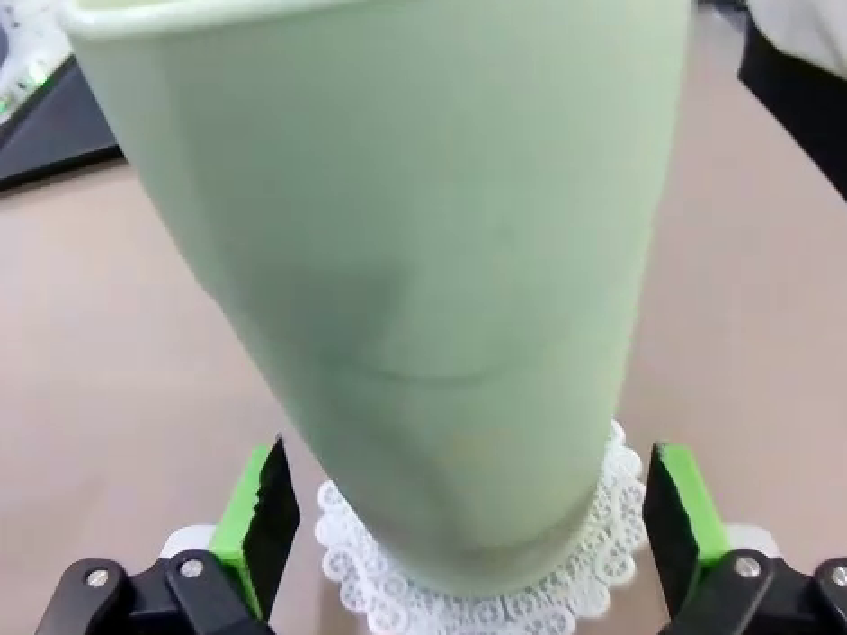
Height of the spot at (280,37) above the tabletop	156 mm
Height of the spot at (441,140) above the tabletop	144 mm
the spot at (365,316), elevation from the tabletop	122 mm
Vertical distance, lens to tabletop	173 mm
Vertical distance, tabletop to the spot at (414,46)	153 mm
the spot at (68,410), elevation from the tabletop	0 mm
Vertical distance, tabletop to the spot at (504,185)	137 mm
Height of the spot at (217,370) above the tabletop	0 mm
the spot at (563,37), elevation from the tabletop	151 mm
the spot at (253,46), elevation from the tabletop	156 mm
